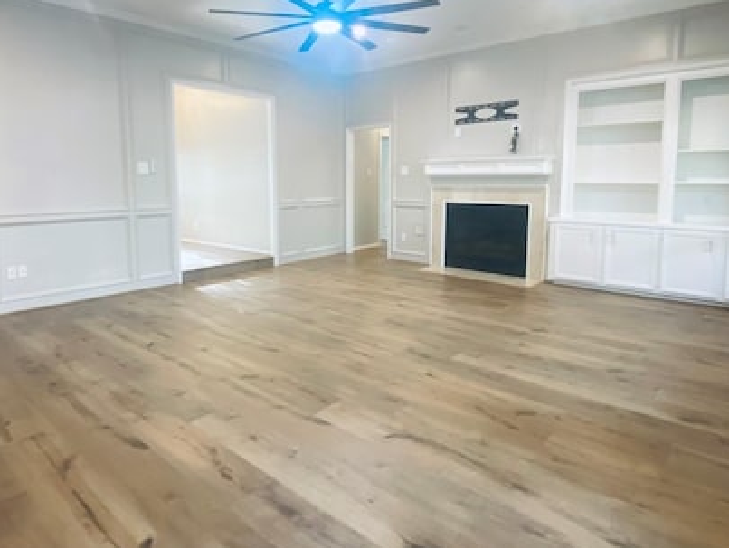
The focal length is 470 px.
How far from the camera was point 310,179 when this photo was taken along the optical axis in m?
6.69

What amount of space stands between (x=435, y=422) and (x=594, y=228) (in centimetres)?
356

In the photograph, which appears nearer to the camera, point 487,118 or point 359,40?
point 359,40

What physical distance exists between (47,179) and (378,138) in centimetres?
530

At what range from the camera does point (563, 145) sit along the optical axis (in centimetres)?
519

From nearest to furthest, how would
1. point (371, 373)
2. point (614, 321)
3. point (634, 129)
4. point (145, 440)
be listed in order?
point (145, 440) → point (371, 373) → point (614, 321) → point (634, 129)

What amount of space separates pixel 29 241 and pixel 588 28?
19.6 ft

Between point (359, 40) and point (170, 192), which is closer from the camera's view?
point (359, 40)

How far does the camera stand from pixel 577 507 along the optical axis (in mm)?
1831

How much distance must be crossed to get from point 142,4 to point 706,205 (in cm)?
586

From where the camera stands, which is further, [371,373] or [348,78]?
[348,78]

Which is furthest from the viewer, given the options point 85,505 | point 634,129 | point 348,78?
point 348,78

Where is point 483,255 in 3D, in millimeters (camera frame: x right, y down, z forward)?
(1456, -268, 5832)

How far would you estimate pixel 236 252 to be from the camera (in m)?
6.88

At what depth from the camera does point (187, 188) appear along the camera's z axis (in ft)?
25.5

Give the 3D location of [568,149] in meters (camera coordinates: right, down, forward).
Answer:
(2.27, -1.43, 5.19)

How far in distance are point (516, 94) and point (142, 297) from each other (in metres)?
4.76

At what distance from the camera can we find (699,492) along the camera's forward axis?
1.93 m

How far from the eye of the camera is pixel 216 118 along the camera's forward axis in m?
6.85

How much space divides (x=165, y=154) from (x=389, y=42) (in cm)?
298

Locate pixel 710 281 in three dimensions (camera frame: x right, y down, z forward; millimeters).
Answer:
(3168, 27, 4472)

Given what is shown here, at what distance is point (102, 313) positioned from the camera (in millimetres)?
4108

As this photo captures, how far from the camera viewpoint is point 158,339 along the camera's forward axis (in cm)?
349
